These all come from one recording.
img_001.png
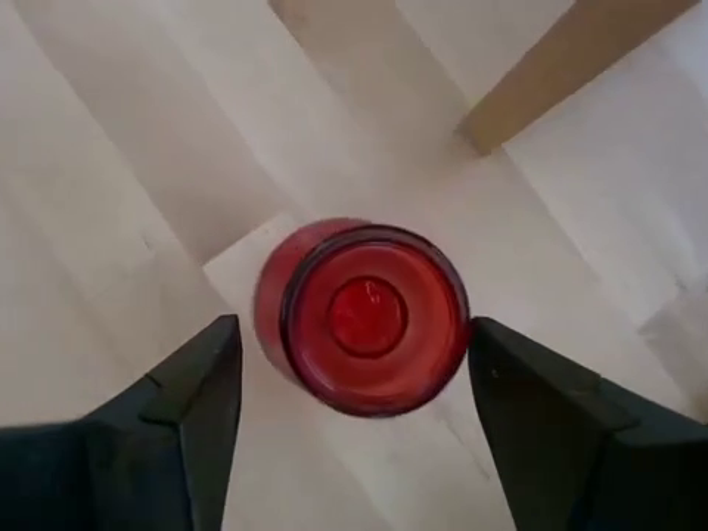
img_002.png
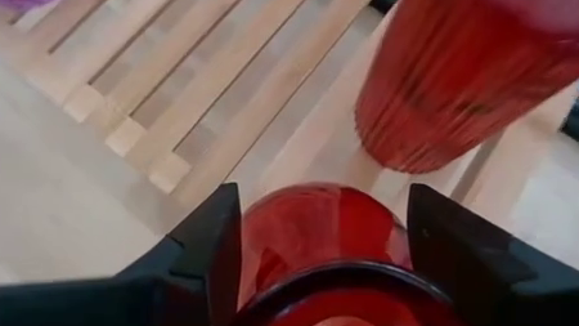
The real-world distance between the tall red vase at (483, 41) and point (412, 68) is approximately 0.03 metres.
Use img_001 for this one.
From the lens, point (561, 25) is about 0.14 metres away.
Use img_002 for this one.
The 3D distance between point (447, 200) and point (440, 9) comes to 0.05 metres.
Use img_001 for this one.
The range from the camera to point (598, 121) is 0.23 metres.
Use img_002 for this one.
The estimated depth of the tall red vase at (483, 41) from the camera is 0.10 metres.
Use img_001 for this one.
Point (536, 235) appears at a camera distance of 0.22 metres.
